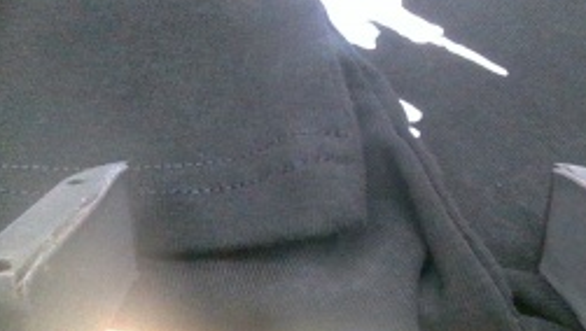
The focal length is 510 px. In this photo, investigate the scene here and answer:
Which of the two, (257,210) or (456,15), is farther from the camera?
(456,15)

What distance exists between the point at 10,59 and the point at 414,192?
9.0 centimetres

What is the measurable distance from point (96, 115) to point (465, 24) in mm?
84

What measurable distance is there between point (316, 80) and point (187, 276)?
0.145 feet

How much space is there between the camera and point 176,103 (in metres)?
0.10

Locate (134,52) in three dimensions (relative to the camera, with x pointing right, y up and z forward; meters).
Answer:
(-0.034, 0.024, 0.108)

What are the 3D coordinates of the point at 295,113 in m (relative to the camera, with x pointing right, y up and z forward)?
(0.000, 0.010, 0.097)

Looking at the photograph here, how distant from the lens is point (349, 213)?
9.0 cm

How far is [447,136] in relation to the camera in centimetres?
10.0

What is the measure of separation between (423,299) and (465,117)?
0.04 m

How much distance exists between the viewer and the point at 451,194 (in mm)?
94

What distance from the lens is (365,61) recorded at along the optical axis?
10.8cm

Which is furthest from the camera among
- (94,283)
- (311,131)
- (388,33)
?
(388,33)

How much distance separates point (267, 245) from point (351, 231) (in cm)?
1.5

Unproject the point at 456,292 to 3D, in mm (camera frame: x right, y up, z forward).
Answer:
(27, -21, 83)

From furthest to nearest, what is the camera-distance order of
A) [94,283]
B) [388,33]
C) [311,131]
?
[388,33] > [311,131] > [94,283]

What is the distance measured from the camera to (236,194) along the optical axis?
9.3 centimetres

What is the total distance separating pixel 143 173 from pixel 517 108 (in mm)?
75

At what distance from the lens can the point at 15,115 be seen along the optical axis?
10.2 centimetres

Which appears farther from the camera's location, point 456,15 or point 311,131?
point 456,15

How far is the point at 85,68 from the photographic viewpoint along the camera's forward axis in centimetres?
10.7

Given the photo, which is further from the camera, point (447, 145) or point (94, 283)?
point (447, 145)

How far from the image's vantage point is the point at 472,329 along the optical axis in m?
0.08
